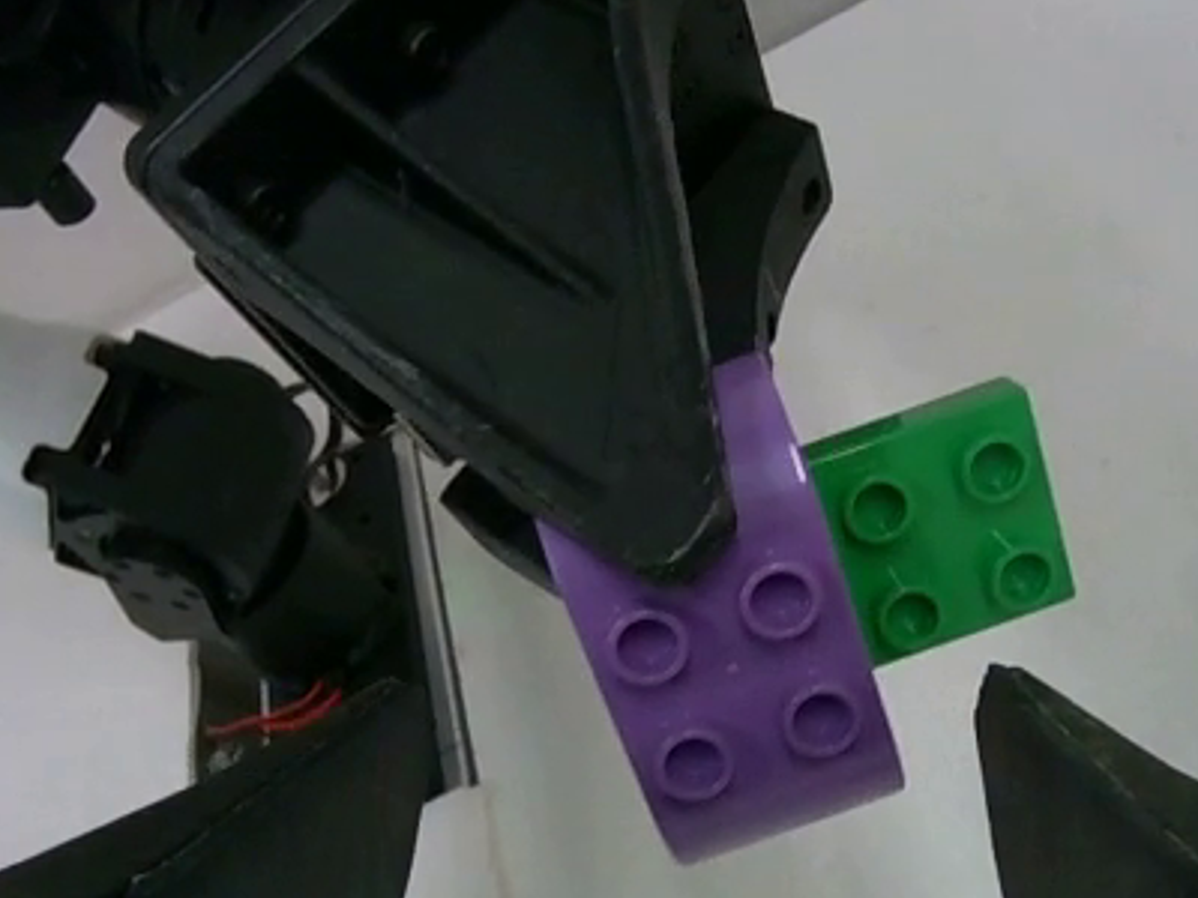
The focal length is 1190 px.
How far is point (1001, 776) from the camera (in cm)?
13.9
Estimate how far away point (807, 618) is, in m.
0.137
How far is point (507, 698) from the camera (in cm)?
45.9
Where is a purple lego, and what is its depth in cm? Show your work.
Position in the image: (732, 674)
Edges: (590, 658), (837, 567)
Size in the image = √((837 - 590)² + (658 - 567)²) = 263 px
Real size ≈ 3.1 cm
Depth = focal length × real size / size in the image = 1190 × 3.1 / 263 = 14.0 cm
